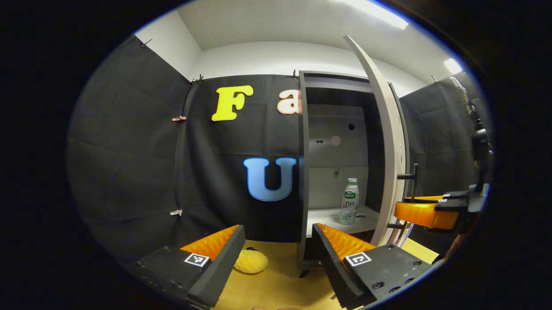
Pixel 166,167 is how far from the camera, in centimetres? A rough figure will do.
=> 64 centimetres
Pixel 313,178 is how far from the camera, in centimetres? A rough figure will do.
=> 68 centimetres
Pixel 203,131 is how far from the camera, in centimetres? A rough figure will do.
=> 83 centimetres
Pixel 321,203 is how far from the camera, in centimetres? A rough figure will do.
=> 67 centimetres
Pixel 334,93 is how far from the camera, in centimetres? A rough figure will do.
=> 49 centimetres
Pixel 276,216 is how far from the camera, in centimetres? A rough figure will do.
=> 86 centimetres
